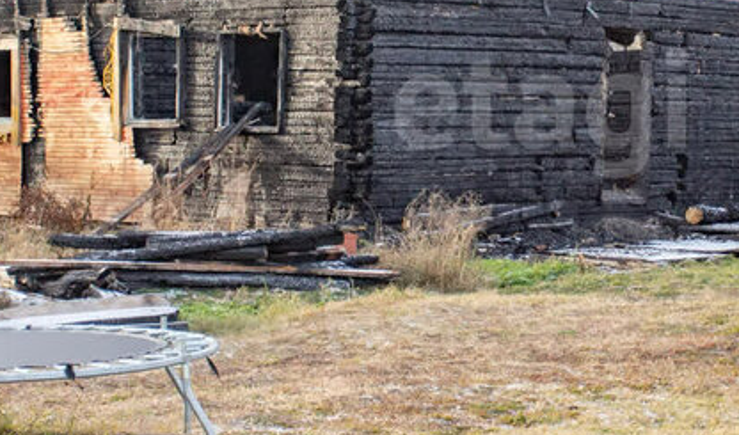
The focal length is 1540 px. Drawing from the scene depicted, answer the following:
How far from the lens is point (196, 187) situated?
795 inches

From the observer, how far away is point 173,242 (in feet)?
52.6

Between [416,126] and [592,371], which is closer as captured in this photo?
[592,371]

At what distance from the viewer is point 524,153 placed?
20135 millimetres

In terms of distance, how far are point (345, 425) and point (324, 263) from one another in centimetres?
744

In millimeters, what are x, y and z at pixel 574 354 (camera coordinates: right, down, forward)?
(1439, 962, 10750)

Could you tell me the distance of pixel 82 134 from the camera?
2164 centimetres

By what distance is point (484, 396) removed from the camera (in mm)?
9148

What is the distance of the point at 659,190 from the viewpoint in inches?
855

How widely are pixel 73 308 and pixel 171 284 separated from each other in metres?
2.17

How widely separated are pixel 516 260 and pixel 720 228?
400 centimetres

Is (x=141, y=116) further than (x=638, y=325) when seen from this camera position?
Yes

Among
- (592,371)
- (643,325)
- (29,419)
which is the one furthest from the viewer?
(643,325)

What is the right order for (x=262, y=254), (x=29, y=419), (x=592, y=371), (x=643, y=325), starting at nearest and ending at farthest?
(x=29, y=419), (x=592, y=371), (x=643, y=325), (x=262, y=254)

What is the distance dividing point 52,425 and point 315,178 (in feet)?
37.9

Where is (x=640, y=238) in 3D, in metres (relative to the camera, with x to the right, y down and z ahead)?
(3.67, 0.29, 20.67)

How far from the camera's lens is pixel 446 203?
18905 millimetres

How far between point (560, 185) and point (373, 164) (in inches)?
121

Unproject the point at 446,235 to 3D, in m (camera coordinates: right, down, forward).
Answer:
(0.78, 0.18, 15.58)

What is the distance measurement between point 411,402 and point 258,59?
49.1 ft

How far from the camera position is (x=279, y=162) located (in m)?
19.4

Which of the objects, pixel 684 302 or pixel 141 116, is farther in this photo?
pixel 141 116

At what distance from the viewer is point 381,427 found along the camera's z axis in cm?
816
